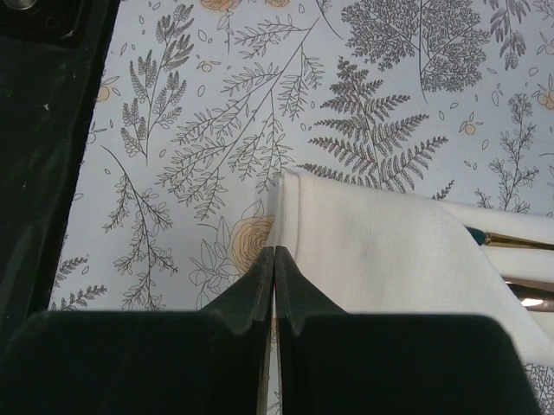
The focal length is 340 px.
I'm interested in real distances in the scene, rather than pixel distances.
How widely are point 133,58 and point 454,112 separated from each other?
214 millimetres

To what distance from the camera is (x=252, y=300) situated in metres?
0.087

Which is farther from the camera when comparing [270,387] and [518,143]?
[518,143]

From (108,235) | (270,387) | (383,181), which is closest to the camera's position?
(270,387)

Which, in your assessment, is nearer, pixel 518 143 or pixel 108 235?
pixel 108 235

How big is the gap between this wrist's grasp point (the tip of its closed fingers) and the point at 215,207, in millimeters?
67

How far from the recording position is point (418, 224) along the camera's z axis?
0.632ft

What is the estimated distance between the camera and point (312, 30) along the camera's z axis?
229 millimetres

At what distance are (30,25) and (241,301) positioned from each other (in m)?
0.234

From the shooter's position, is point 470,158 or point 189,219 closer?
point 189,219

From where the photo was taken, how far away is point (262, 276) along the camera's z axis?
0.106 meters

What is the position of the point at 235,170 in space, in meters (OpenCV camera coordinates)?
(-0.026, -0.025, 0.207)

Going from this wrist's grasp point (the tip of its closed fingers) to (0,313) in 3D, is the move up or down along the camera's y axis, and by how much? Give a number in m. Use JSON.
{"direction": "down", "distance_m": 0.036}

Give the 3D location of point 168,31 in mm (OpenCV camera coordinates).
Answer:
(-71, -117, 220)

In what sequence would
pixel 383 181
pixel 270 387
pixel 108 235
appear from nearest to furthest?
pixel 270 387, pixel 108 235, pixel 383 181

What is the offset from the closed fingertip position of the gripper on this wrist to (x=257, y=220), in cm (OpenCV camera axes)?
(-1.0, -1.3, 5.4)

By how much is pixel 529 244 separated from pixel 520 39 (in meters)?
0.150

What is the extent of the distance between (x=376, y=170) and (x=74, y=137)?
0.187 metres

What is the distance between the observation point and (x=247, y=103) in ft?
0.708

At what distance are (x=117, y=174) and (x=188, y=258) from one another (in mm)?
66

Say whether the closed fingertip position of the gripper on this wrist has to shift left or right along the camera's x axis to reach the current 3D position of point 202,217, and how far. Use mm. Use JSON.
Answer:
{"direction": "left", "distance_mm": 43}

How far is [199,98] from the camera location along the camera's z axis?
213 millimetres

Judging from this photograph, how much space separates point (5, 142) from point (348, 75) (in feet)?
0.706

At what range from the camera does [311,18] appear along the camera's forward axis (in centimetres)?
23.1

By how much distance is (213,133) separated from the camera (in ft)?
0.689

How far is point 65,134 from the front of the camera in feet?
0.664

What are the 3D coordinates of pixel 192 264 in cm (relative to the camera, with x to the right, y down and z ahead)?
(-4.9, 3.1, 19.5)
